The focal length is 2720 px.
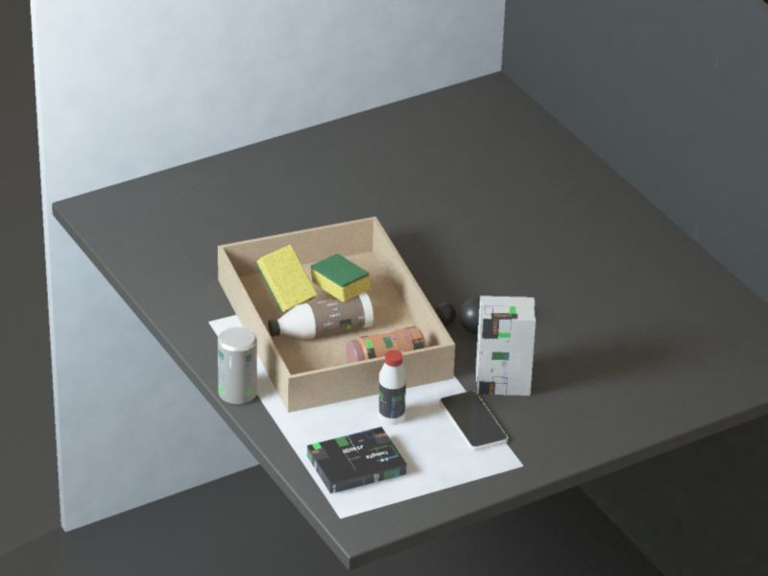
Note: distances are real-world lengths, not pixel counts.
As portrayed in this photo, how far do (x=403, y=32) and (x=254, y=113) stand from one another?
34.2 cm

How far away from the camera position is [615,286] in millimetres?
4919

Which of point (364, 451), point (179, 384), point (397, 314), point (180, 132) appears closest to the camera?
point (364, 451)

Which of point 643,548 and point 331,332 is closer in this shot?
point 331,332

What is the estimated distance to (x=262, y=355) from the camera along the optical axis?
4.697 metres

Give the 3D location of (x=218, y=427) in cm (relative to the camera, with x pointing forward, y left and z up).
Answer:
(563.3, 34.3, -28.9)

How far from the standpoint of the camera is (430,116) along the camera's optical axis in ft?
17.578

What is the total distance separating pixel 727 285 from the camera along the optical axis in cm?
493.1

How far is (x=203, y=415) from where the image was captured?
18.341 feet

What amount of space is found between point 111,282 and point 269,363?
41.7 centimetres

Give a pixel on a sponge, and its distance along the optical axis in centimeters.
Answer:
(286, 278), 475.6 centimeters

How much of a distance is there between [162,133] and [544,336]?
86.6 cm

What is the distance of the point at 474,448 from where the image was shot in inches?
178.39

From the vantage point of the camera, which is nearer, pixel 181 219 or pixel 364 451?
pixel 364 451

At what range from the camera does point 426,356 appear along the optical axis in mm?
4638

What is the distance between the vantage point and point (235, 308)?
15.809 ft

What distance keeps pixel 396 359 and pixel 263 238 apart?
483mm

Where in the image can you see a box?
(356, 460)

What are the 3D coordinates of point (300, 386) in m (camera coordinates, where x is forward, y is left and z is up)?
(4.578, 0.140, -0.166)
